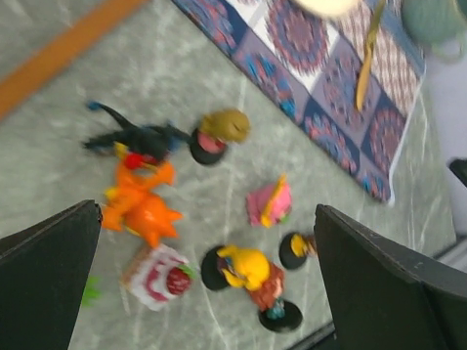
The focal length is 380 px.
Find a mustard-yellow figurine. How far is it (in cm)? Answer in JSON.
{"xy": [228, 266], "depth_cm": 37.3}
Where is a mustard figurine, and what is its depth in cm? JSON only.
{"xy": [226, 126], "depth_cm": 35.2}
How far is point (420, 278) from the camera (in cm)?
7.8
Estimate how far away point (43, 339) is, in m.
0.10
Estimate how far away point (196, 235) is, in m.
0.38
